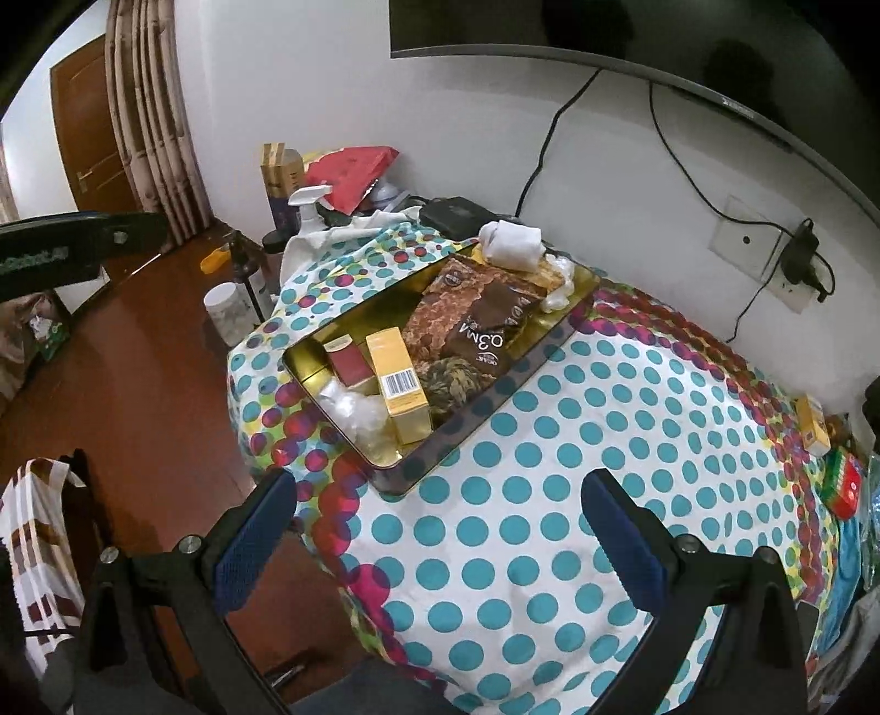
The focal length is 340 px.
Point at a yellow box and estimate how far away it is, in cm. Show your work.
Position in the image: (399, 383)
Endpoints: (381, 392), (417, 378)
Span in the image = √((417 − 381)² + (392 − 378)²) = 39 px
Physical span ≈ 3.0 cm
Distance = focal length × physical span ÷ span in the image = 340 × 3.0 ÷ 39 = 26.2 cm
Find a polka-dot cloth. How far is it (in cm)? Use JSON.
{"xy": [481, 579], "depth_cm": 21.4}
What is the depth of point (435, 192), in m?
0.611
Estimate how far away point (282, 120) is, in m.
0.764
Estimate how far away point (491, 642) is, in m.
0.181
